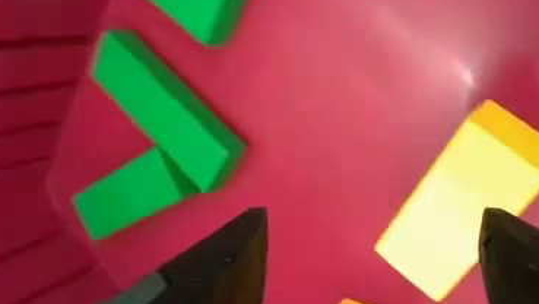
| the yellow plastic bar block at (492, 168) offset from gripper (L/R) | 37 mm right. |
| approach-axis distance from the gripper tips to the yellow plastic bar block at (492, 168) | 39 mm. |
